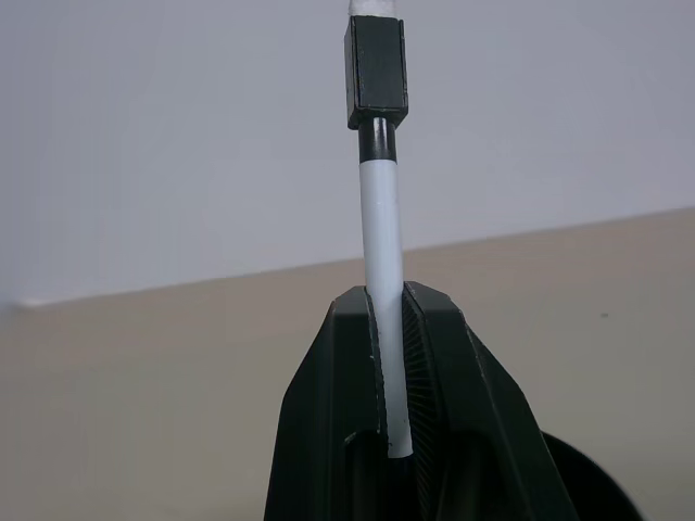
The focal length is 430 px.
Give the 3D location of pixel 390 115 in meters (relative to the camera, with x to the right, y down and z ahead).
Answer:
(0.010, -0.034, 0.099)

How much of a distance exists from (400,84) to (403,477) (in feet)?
0.277

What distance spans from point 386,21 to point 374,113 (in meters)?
0.025

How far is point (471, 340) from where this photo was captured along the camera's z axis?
0.069m

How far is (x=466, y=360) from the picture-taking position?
6.6 cm

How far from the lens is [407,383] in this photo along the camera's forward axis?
8.2cm

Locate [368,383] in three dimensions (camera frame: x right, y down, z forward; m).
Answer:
(0.003, 0.018, 0.062)

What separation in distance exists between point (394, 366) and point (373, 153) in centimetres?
4.7

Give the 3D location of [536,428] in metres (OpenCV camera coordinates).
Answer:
(0.027, 0.024, 0.060)

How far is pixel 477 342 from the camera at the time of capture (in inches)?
2.80

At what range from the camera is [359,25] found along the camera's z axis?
101 millimetres

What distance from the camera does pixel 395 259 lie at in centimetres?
9.4

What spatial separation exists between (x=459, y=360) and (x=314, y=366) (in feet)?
0.075

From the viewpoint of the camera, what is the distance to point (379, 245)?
9.4 centimetres

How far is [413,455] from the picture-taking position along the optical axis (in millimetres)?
77

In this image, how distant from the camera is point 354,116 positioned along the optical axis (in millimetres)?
99
